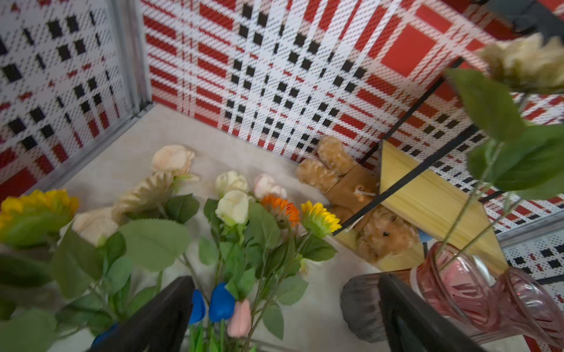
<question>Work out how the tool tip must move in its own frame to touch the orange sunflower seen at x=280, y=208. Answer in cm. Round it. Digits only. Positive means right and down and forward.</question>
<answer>-1, 14, 25</answer>
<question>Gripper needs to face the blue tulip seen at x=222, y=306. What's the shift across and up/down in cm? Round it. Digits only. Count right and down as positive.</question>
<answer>-9, 19</answer>
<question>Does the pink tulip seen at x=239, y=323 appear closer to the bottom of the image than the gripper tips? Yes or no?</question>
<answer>Yes.</answer>
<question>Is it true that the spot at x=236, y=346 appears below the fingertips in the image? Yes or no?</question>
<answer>Yes.</answer>
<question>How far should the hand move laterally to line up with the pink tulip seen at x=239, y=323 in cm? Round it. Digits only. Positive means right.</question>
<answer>-6</answer>
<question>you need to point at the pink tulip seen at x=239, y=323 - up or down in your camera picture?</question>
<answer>down</answer>
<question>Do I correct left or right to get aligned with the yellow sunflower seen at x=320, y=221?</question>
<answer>right</answer>
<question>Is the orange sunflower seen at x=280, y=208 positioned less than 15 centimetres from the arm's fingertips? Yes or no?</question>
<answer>No.</answer>
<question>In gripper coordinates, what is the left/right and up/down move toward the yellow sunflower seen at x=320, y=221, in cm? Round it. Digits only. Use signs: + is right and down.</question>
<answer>7, 17</answer>
